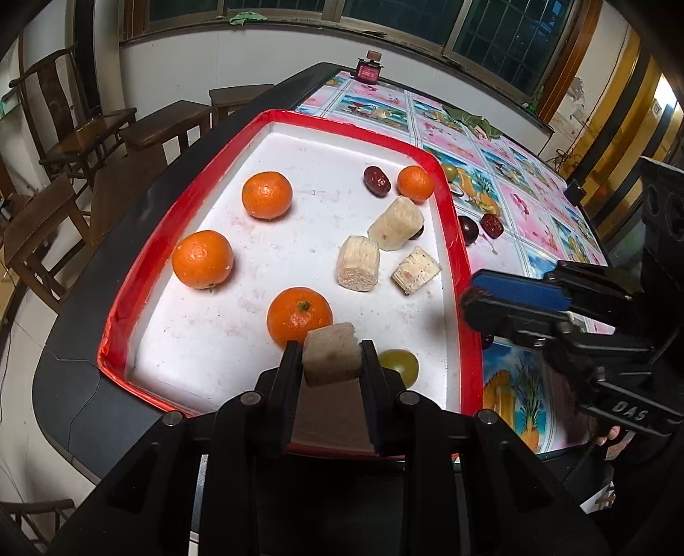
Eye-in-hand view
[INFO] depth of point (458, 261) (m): 0.19
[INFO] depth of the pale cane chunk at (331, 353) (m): 0.11
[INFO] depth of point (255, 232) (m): 0.18
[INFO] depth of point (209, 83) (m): 1.11
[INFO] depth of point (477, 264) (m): 0.23
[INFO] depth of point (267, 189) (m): 0.17
